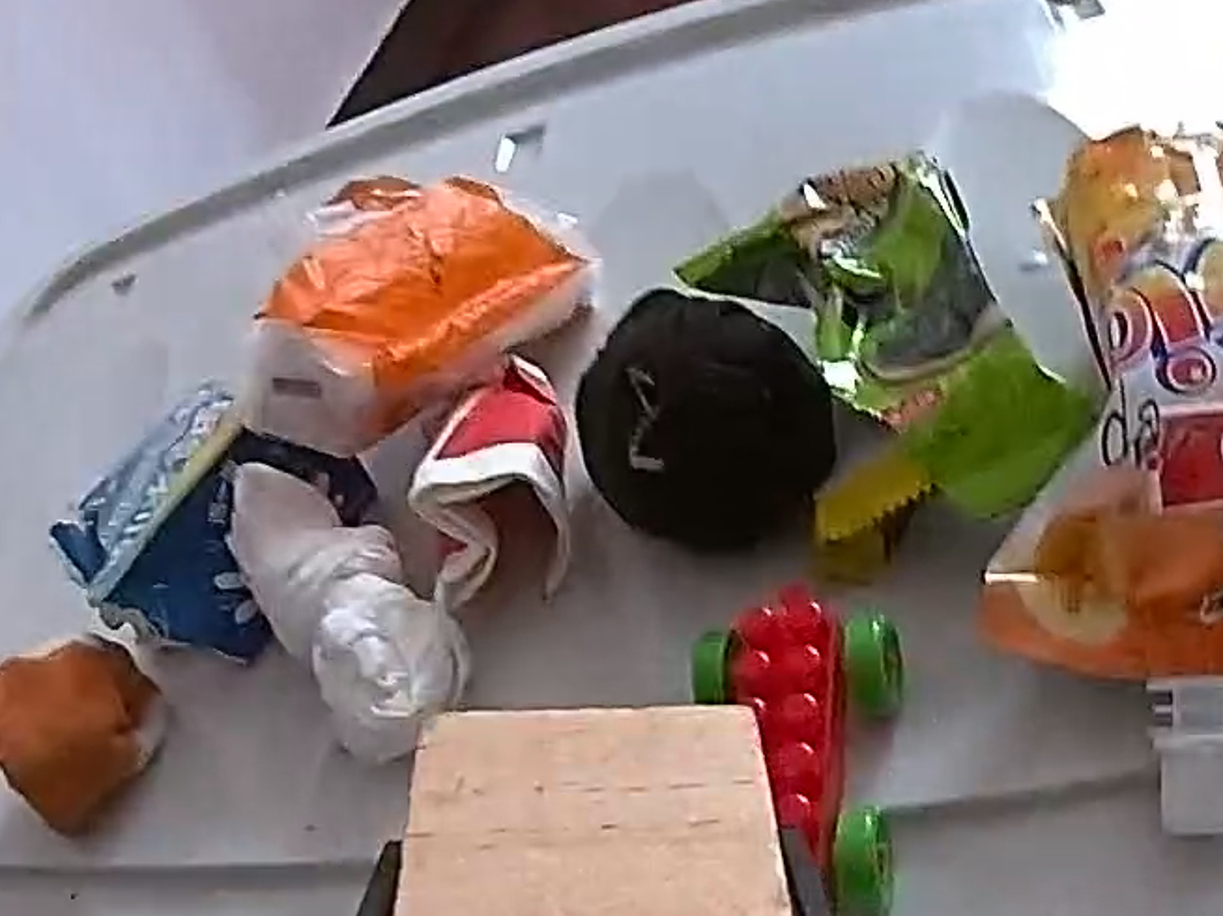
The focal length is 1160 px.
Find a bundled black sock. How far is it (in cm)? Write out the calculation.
Position in the image: (705, 425)
Edges: (595, 359), (812, 492)
Size in the image = √((812 − 595)² + (492 − 359)²) = 255 px
Physical size ≈ 5.5 cm
Depth = focal length × physical size ÷ size in the image = 1160 × 5.5 ÷ 255 = 25.0 cm
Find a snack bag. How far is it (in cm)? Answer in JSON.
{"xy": [1205, 535], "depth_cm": 18.0}
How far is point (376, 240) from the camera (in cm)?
31.2
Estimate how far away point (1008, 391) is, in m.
0.218
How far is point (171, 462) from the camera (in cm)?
30.8
